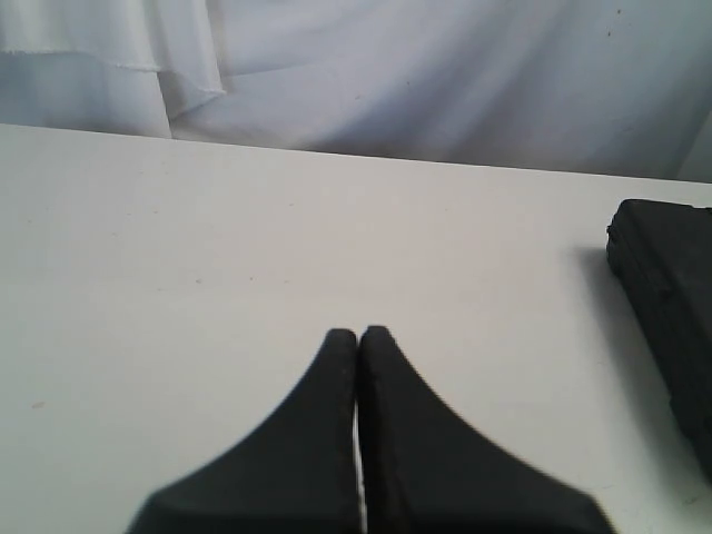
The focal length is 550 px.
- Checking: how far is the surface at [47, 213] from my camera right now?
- Roughly 20.8 inches from the viewpoint.
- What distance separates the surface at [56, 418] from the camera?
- 12.8 inches.
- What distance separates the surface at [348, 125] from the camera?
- About 32.3 inches.
